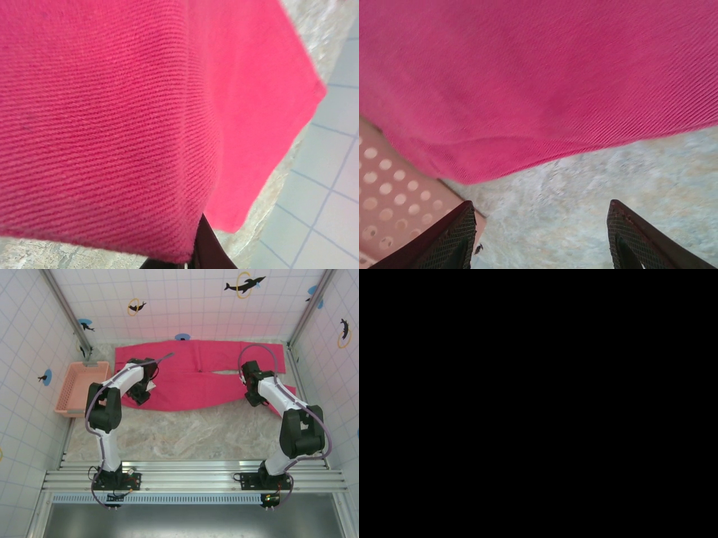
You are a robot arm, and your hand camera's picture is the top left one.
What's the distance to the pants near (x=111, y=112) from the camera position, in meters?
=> The pants near (x=111, y=112) sits about 0.077 m away.
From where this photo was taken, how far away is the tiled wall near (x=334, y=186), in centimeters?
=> 30.7 cm or so.
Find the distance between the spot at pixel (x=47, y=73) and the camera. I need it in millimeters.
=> Its depth is about 75 mm.
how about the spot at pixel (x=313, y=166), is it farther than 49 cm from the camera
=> No.
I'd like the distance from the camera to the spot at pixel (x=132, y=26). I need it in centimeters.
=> About 8.1 cm.
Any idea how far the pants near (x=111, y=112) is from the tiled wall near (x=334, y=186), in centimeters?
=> 34.2 cm or so.
